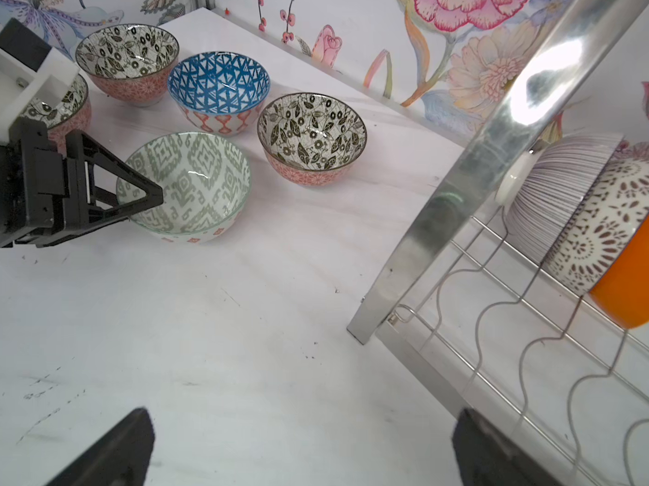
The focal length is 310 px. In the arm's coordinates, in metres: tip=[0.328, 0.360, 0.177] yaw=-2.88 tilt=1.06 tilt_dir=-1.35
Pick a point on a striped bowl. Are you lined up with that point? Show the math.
Striped bowl: pixel (565, 172)
Going straight down, the gripper lands at: (280, 450)
Error right in the picture ≈ 0.207 m
Error up in the picture ≈ 0.162 m
Picture right, in the arm's axes = (cos(yaw), sin(yaw)) = (cos(-2.88), sin(-2.88)) = (-0.966, -0.259)
Picture up, in the arm's axes = (-sin(yaw), cos(yaw)) = (0.259, -0.966)
Move = error right × picture right + error up × picture up = 0.207 × (-0.966, -0.259) + 0.162 × (0.259, -0.966) = (-0.158, -0.210) m
Target = tip + move = (0.328, 0.360) + (-0.158, -0.210) = (0.170, 0.150) m
Length of the move = √((-0.158)² + (-0.210)²) = 0.263 m
Lined up (within 0.02 m)? 0.263 ≥ 0.02, so no
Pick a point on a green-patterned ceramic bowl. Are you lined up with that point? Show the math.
Green-patterned ceramic bowl: pixel (199, 168)
Going straight down, the gripper lands at: (280, 450)
Error right in the picture ≈ -0.094 m
Error up in the picture ≈ 0.243 m
Picture right, in the arm's axes = (cos(yaw), sin(yaw)) = (cos(-2.88), sin(-2.88)) = (-0.966, -0.259)
Picture up, in the arm's axes = (-sin(yaw), cos(yaw)) = (0.259, -0.966)
Move = error right × picture right + error up × picture up = -0.094 × (-0.966, -0.259) + 0.243 × (0.259, -0.966) = (0.154, -0.210) m
Target = tip + move = (0.328, 0.360) + (0.154, -0.210) = (0.482, 0.150) m
Length of the move = √(0.154² + (-0.210)²) = 0.260 m
Lined up (within 0.02 m)? 0.260 ≥ 0.02, so no
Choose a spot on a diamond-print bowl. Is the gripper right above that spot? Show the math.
Diamond-print bowl: pixel (218, 83)
Going straight down, the gripper lands at: (280, 450)
Error right in the picture ≈ -0.093 m
Error up in the picture ≈ 0.385 m
Picture right, in the arm's axes = (cos(yaw), sin(yaw)) = (cos(-2.88), sin(-2.88)) = (-0.966, -0.259)
Picture up, in the arm's axes = (-sin(yaw), cos(yaw)) = (0.259, -0.966)
Move = error right × picture right + error up × picture up = -0.093 × (-0.966, -0.259) + 0.385 × (0.259, -0.966) = (0.190, -0.348) m
Target = tip + move = (0.328, 0.360) + (0.190, -0.348) = (0.518, 0.012) m
Length of the move = √(0.190² + (-0.348)²) = 0.396 m
Lined up (within 0.02 m)? 0.396 ≥ 0.02, so no
